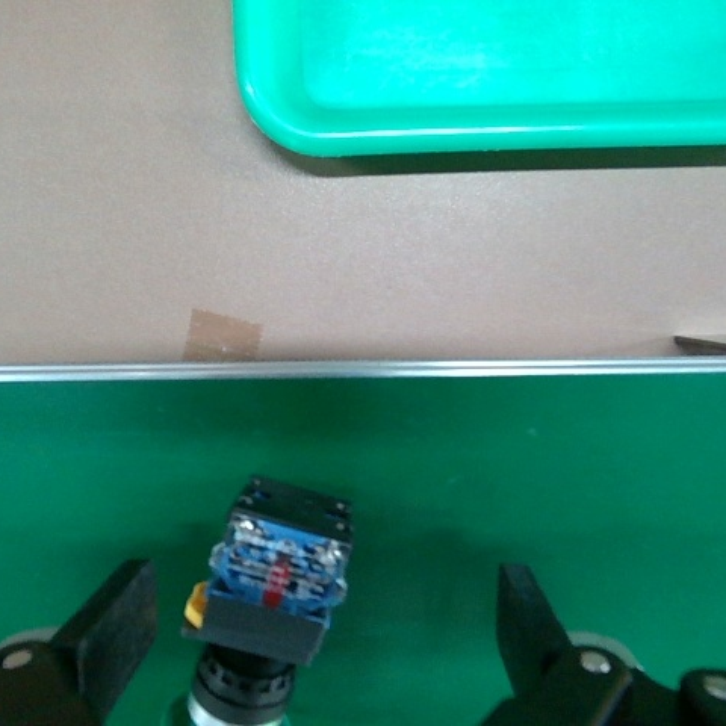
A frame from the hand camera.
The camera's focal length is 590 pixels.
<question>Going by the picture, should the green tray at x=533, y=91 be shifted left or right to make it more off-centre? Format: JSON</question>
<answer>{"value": "right"}</answer>
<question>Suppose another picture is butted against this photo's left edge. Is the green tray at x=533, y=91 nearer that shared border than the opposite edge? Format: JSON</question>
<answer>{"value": "no"}</answer>
